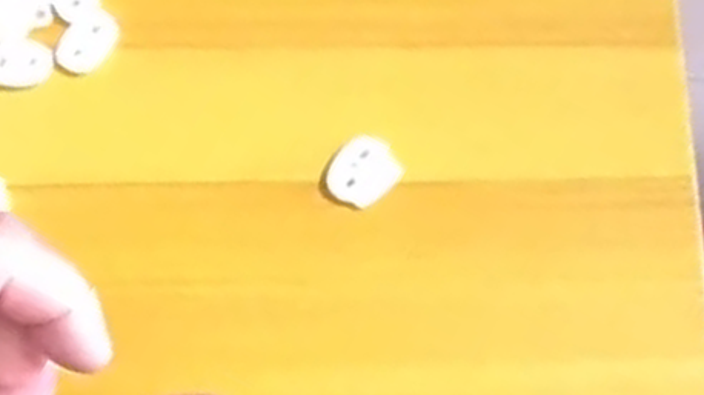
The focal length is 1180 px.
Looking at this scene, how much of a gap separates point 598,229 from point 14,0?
21.1 centimetres

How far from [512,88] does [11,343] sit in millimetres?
187

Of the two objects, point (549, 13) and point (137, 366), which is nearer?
point (137, 366)

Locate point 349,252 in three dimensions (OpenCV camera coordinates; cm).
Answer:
(-0.1, 1.8, 37.7)

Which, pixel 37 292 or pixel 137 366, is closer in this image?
pixel 37 292

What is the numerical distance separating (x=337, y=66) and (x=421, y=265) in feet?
0.245

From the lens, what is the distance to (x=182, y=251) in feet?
1.237

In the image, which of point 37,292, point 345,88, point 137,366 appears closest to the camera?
point 37,292

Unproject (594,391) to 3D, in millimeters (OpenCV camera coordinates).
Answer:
(73, 58, 357)

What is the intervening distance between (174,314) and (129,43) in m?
0.096

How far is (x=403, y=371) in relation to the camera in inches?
14.27

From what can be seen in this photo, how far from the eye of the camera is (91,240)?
0.377 m

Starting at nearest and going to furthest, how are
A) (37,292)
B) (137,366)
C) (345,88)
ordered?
1. (37,292)
2. (137,366)
3. (345,88)

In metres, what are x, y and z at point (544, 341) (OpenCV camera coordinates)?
(0.059, 0.044, 0.363)

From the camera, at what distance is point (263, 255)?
1.237 feet

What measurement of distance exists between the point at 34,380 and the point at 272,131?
128 mm

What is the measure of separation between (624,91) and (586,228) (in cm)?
5.0

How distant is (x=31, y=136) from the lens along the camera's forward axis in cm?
39.1

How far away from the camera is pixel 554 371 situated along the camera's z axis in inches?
14.17

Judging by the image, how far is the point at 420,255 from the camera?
0.376 meters

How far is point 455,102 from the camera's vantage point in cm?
39.2

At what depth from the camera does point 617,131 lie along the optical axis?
0.385 m

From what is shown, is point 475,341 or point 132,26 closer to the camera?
point 475,341
